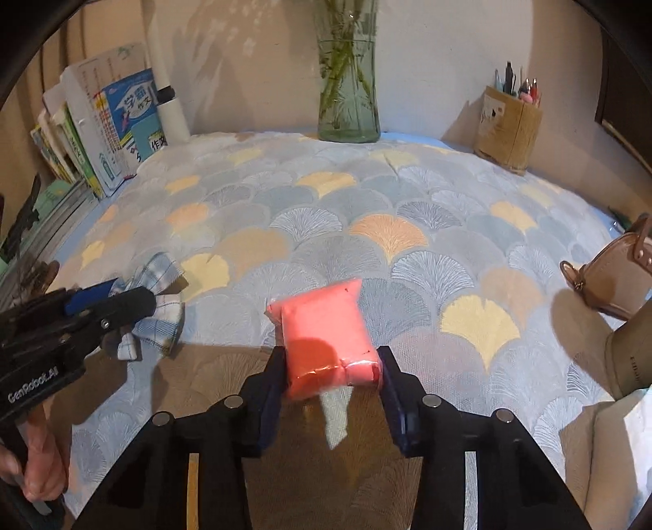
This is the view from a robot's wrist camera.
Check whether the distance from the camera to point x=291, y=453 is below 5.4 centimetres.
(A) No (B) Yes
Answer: A
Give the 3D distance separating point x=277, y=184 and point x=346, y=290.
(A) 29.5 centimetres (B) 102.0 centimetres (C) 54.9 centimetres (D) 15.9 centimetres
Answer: D
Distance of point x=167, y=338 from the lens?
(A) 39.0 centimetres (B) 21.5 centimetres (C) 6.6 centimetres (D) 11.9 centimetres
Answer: D
